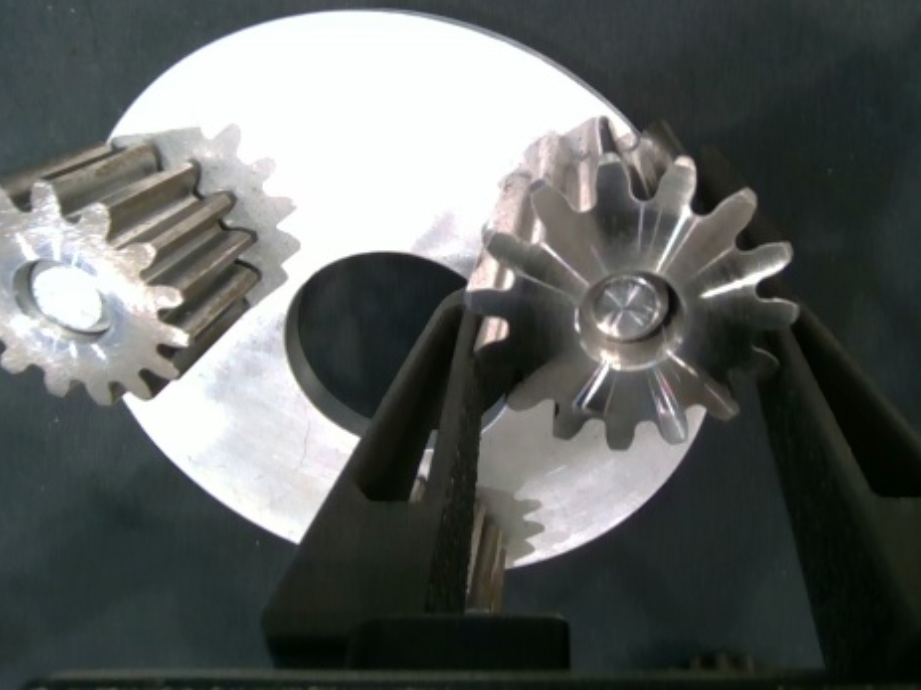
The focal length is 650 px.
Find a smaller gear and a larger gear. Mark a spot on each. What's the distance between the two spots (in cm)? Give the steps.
Smaller gear: pixel (106, 281), depth ≈ 10.1 cm
Larger gear: pixel (615, 283), depth ≈ 9.5 cm
Offset in the image plane ≈ 8.0 cm
Depth offset = 10.1 - 9.5 = 0.6 cm
Distance = sqrt(offset in the image plane^2 + depth offset^2) = sqrt(8.0^2 + 0.6^2) = 8.0 cm
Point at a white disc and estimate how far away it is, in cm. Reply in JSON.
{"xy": [394, 104], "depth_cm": 11.3}
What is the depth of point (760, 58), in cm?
11.5
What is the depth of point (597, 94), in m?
0.113
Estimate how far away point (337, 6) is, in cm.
11.3
